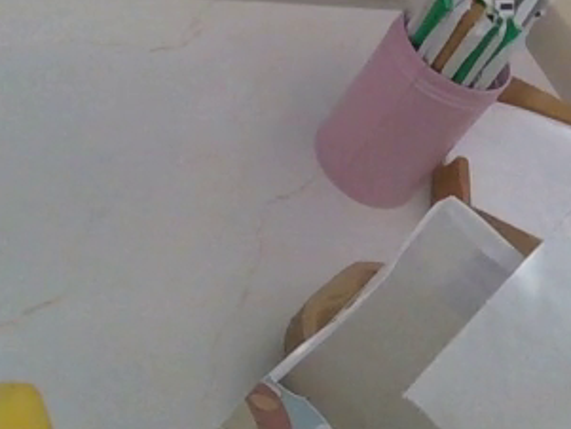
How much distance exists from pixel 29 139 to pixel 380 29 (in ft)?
1.344

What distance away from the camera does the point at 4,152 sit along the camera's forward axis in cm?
54.7

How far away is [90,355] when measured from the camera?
49.2 centimetres

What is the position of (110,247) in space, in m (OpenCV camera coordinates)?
(-0.116, 0.021, 0.538)

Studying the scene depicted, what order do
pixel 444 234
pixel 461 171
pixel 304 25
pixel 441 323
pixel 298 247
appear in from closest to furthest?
1. pixel 444 234
2. pixel 441 323
3. pixel 298 247
4. pixel 461 171
5. pixel 304 25

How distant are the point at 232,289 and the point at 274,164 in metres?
0.129

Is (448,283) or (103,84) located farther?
(103,84)

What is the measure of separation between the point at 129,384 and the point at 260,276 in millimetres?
125

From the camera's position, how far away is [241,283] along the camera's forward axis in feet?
1.844

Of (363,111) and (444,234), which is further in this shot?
(363,111)

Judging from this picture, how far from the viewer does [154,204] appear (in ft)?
1.872

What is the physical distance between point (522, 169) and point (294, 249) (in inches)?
10.58

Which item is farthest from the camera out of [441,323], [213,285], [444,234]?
[213,285]

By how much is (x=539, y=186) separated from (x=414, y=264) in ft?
1.506

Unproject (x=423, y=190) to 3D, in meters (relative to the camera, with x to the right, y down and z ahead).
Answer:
(0.130, -0.022, 0.691)

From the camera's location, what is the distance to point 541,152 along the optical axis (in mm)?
748

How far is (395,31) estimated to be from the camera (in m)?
0.561

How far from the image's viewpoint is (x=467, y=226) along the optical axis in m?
0.293

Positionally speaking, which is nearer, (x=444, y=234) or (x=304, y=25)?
(x=444, y=234)

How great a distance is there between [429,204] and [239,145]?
0.185 m

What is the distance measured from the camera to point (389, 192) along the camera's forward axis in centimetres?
64.5

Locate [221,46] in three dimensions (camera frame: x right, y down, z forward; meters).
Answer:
(-0.058, -0.155, 0.693)

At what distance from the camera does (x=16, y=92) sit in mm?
578
